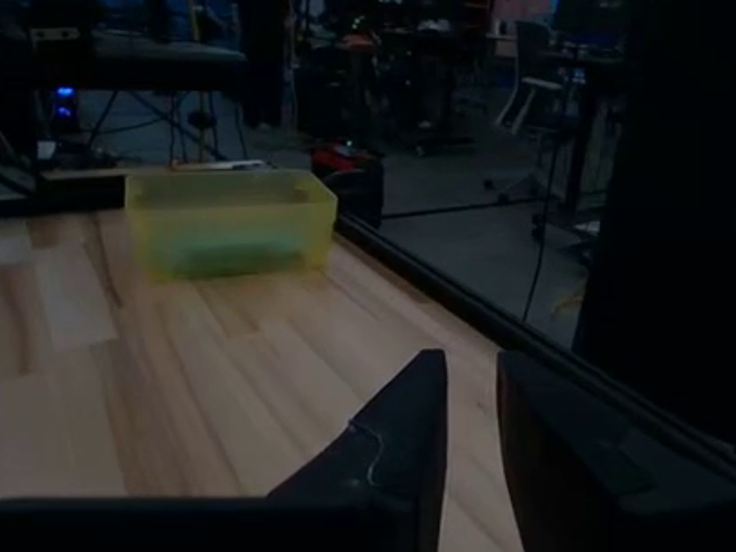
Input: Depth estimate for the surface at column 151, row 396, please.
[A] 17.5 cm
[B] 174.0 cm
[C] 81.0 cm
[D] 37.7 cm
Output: D
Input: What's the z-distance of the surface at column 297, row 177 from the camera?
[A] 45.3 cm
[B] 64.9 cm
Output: B
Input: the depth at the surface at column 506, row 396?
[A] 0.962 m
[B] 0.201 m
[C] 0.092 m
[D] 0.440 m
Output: C
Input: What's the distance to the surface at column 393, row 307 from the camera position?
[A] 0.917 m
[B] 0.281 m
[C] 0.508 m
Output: C
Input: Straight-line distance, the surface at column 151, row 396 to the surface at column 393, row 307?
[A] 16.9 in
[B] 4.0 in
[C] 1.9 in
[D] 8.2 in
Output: D
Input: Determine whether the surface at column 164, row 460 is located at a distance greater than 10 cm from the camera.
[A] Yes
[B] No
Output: A
